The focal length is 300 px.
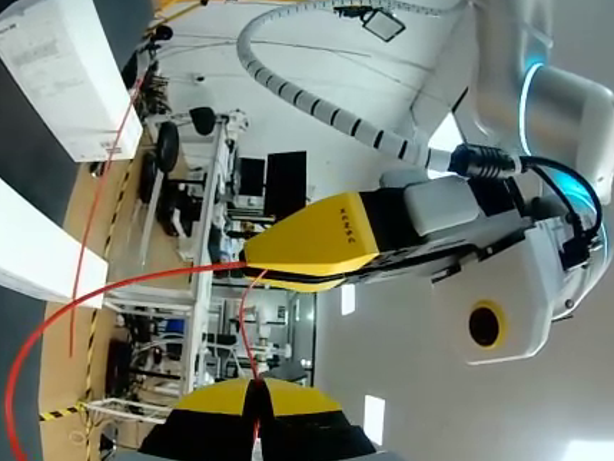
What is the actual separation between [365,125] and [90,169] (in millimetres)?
1975

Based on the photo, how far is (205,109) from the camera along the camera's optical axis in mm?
1603

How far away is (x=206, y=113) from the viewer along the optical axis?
1.630 metres

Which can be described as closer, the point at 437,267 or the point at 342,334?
the point at 437,267

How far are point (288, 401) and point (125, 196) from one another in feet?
7.983

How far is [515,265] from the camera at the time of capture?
0.124 m

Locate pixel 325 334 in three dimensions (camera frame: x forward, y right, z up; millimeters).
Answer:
(5393, 384, -1915)

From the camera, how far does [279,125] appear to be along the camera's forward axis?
3337 mm

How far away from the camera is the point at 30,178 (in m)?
0.258

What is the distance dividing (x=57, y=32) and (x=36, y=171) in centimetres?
19.5

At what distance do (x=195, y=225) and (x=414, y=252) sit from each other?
3.658m

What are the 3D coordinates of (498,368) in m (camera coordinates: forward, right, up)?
(1.601, 1.359, -0.890)

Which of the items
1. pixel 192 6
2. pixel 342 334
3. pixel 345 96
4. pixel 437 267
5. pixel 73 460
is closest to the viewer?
pixel 437 267

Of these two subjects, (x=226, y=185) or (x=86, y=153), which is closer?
(x=86, y=153)

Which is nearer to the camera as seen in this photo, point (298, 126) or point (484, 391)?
point (484, 391)

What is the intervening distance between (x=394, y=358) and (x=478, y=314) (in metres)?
3.351

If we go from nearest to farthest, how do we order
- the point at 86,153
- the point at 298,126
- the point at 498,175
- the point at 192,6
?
the point at 498,175, the point at 86,153, the point at 192,6, the point at 298,126

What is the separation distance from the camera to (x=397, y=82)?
2.736 metres

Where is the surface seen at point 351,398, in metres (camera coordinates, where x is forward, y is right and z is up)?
(3.898, 0.730, -2.420)

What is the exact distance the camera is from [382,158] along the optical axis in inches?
154.11

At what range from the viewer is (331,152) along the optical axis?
3849 mm

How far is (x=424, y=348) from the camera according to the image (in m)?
2.575

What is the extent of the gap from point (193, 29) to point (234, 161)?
1244mm
